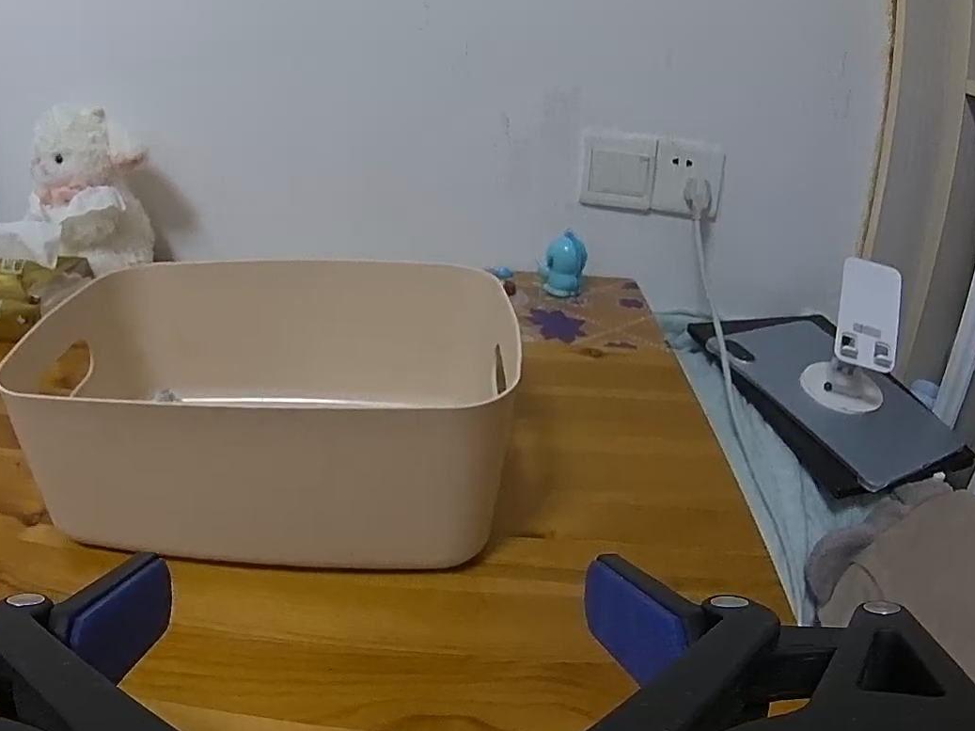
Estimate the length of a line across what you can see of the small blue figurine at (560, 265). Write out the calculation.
Real size: about 7.5 cm
Endpoints: (555, 296), (568, 230)
Size in pixels = sqrt((568 - 555)^2 + (296 - 230)^2) = 67 px
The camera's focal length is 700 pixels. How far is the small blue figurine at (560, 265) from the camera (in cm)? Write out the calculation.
Distance from the camera = focal length * real size / size in pixels = 700 * 7.5 / 67 = 78.4 cm
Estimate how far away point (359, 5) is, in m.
0.682
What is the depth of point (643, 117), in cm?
71.7
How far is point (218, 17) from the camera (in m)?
0.695
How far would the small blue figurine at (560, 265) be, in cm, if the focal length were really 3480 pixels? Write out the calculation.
Distance from the camera = focal length * real size / size in pixels = 3480 * 7.5 / 67 = 389.6 cm
